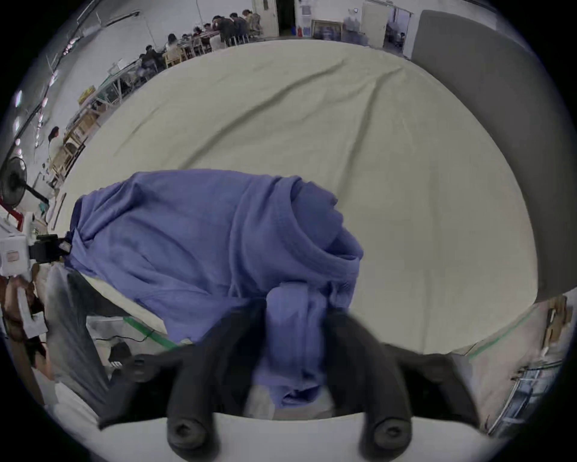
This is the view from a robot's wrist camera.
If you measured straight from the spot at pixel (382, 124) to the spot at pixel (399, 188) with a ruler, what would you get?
0.126 metres
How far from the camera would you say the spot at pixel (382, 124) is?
0.206 metres
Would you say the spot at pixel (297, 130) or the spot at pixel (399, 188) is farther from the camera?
the spot at pixel (297, 130)
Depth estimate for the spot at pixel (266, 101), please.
0.234 metres
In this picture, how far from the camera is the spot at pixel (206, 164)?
0.186 metres
